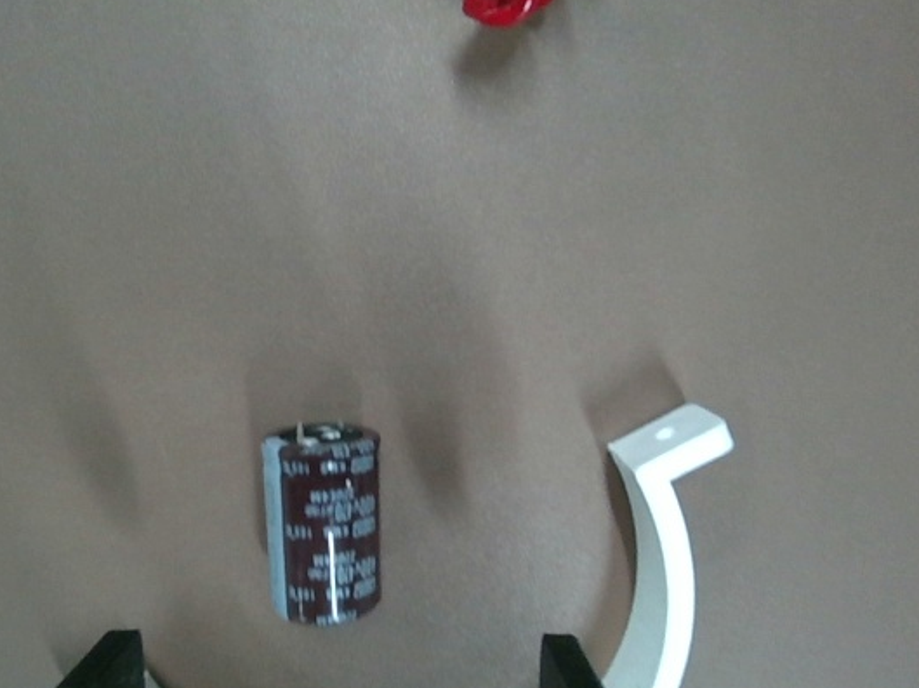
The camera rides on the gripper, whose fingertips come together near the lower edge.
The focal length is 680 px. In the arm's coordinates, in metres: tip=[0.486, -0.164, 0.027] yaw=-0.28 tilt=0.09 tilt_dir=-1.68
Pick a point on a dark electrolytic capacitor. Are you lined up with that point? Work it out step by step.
Dark electrolytic capacitor: pixel (327, 520)
Where the gripper would land: (347, 604)
Gap right in the image: about -0.003 m
Gap up in the image: about 0.037 m
Image right, in the arm's axes = (cos(yaw), sin(yaw)) = (cos(-0.28), sin(-0.28)) = (0.961, -0.276)
Image up, in the arm's axes = (-sin(yaw), cos(yaw)) = (0.276, 0.961)
Move = gap right * image right + gap up * image up = -0.003 * (0.961, -0.276) + 0.037 * (0.276, 0.961) = (0.007, 0.036) m
Goal = tip + move = (0.486, -0.164) + (0.007, 0.036) = (0.493, -0.128) m
Length of the move = sqrt(0.007^2 + 0.036^2) = 0.037 m
Lined up (within 0.02 m)? 0.037 >= 0.02, so no
